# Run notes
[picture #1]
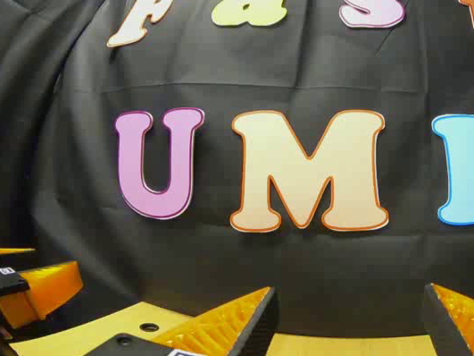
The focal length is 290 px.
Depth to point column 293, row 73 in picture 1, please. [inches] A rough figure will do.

27 inches

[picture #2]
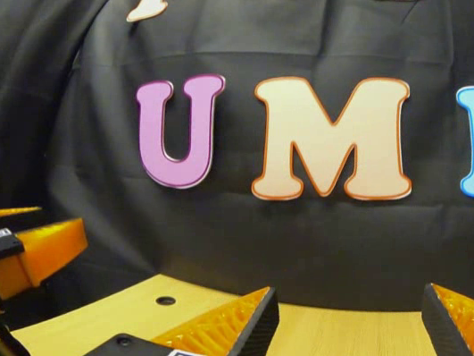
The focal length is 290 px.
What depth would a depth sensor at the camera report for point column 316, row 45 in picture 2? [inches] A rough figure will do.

25 inches

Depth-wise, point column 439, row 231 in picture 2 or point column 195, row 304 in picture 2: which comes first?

point column 439, row 231 in picture 2

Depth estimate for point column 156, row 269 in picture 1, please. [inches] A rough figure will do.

30 inches

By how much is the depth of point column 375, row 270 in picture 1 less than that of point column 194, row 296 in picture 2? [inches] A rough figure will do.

7 inches

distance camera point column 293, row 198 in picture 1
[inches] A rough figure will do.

26 inches

